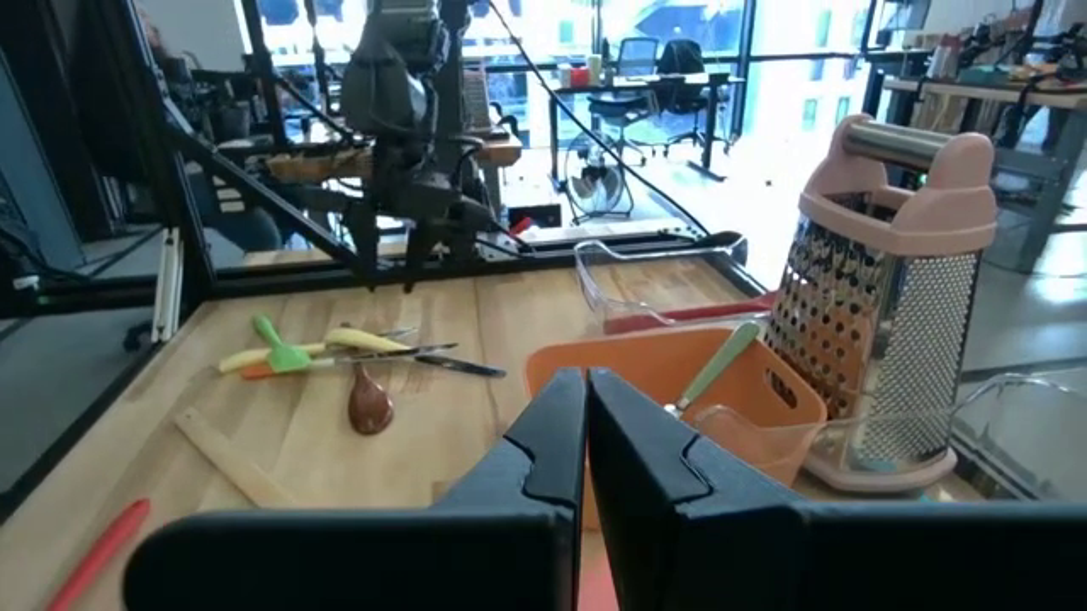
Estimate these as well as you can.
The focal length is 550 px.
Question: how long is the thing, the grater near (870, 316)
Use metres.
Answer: Approximately 0.252 metres.

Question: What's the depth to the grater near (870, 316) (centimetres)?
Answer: Approximately 36.1 centimetres.

